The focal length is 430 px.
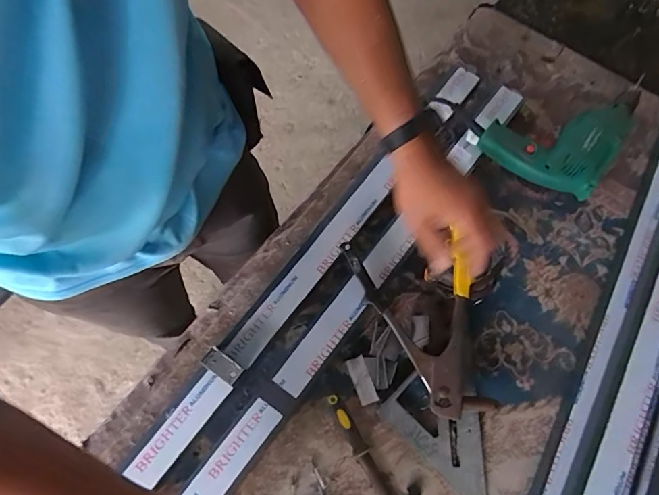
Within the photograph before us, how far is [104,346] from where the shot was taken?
135.2 centimetres

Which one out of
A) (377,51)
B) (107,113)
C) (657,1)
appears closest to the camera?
(107,113)

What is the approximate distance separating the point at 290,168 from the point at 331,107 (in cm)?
36.8

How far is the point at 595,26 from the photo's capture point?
77.9cm

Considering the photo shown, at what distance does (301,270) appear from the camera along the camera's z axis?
1.913 feet

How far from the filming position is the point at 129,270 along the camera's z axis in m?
0.536

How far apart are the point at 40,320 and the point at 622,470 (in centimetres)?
153.2

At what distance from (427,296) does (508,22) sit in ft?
1.733

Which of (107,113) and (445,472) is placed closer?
(107,113)

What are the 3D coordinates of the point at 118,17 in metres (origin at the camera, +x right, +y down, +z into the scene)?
(-0.122, -0.132, 0.276)

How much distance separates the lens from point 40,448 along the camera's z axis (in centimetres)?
35.4

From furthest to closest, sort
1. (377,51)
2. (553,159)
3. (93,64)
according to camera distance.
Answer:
(553,159) → (377,51) → (93,64)

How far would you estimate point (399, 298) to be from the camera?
0.581 metres

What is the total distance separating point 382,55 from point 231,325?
37.3cm

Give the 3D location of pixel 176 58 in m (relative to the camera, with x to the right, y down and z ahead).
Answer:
(-0.101, -0.125, 0.312)

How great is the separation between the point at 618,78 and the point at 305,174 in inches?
38.86

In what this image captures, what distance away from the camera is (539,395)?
1.704 ft

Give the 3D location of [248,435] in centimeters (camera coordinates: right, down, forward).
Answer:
(-9.4, 22.4, 50.3)

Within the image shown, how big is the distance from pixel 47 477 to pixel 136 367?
1061 millimetres

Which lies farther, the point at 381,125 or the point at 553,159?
the point at 553,159

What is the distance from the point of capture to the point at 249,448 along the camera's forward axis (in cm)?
50.0

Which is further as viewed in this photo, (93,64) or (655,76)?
(655,76)

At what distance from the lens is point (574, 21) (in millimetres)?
795
